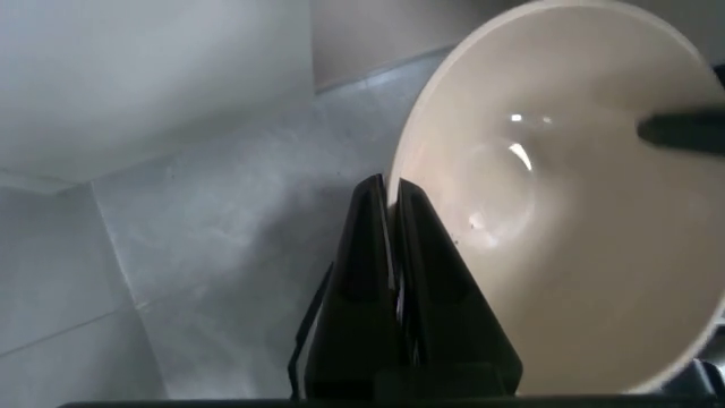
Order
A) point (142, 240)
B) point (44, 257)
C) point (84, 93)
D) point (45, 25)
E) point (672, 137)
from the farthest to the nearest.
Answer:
point (142, 240)
point (44, 257)
point (84, 93)
point (45, 25)
point (672, 137)

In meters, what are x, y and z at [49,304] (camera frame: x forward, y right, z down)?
(0.471, -0.403, 0.125)

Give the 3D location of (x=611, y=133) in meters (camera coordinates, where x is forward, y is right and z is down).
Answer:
(0.156, 0.107, -0.032)

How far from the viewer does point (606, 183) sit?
0.528ft

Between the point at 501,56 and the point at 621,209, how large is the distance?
3.50 inches

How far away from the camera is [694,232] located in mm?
140

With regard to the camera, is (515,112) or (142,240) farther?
(142,240)

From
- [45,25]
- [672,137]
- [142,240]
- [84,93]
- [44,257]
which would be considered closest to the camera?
[672,137]

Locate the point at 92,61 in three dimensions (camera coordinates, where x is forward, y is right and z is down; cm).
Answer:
(30.3, -22.3, -12.1)

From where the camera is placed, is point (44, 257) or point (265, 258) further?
point (265, 258)

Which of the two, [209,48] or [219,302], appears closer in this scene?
[209,48]

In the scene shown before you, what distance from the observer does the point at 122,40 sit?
295mm

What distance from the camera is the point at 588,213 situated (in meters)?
0.17

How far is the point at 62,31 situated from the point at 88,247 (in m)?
0.44

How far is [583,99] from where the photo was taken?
0.15 m

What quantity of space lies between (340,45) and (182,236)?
433 mm

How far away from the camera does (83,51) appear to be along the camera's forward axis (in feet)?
0.94

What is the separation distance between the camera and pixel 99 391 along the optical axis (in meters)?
0.50

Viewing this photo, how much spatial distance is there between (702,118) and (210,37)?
1.175ft

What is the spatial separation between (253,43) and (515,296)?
348 mm

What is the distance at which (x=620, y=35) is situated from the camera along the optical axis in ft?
0.40

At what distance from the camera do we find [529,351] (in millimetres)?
145

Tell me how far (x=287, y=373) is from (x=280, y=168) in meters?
0.38
